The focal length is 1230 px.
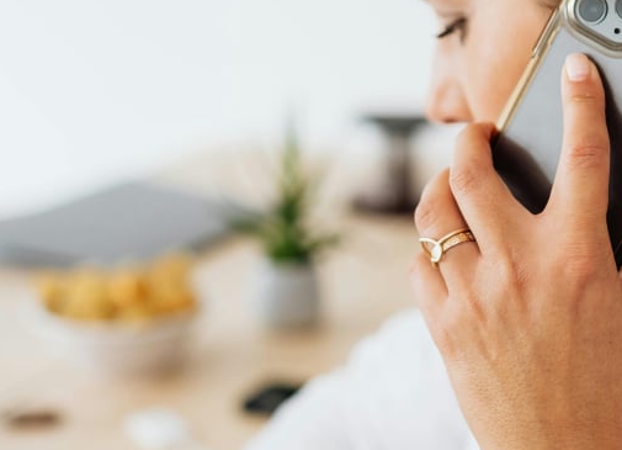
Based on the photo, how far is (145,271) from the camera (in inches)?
57.7

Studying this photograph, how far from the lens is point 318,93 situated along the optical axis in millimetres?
2845

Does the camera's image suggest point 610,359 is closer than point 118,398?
Yes

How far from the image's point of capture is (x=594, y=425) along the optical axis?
0.68 meters

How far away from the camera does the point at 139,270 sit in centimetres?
146

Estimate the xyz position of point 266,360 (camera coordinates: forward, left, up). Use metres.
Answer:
(1.47, 0.05, -0.16)

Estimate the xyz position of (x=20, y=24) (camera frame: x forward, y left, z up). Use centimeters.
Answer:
(308, 74, 51)

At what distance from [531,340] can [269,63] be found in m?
2.24

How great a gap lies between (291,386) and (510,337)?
0.70 metres

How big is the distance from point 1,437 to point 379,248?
31.2 inches

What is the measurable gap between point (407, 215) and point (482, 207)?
1.36 metres

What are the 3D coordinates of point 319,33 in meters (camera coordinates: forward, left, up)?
(2.80, -0.02, 0.44)

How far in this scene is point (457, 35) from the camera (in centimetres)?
86

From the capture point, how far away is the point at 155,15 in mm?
2943

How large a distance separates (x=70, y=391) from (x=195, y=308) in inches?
6.5

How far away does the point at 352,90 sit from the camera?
281 cm

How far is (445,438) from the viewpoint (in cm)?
108

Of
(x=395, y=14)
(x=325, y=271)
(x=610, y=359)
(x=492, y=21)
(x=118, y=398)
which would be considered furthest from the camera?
(x=395, y=14)

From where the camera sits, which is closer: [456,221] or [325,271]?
[456,221]

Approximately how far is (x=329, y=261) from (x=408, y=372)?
2.43 ft

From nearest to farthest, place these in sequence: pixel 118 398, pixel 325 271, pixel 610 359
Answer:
1. pixel 610 359
2. pixel 118 398
3. pixel 325 271

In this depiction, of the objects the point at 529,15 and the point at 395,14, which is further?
the point at 395,14

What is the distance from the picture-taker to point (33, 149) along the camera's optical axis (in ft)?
10.4
